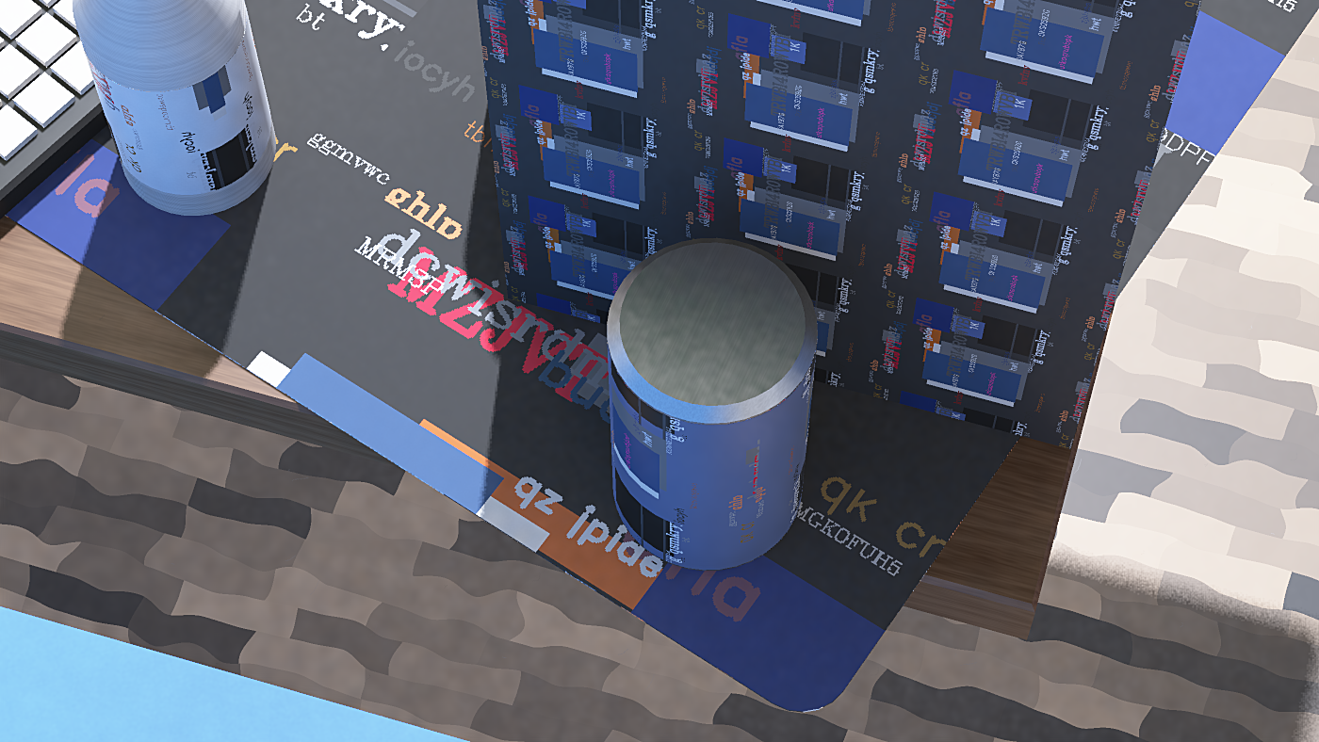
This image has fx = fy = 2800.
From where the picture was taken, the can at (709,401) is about 86.0 cm away.
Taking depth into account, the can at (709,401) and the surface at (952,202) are 9.8 cm apart.
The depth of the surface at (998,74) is 80.1 cm.
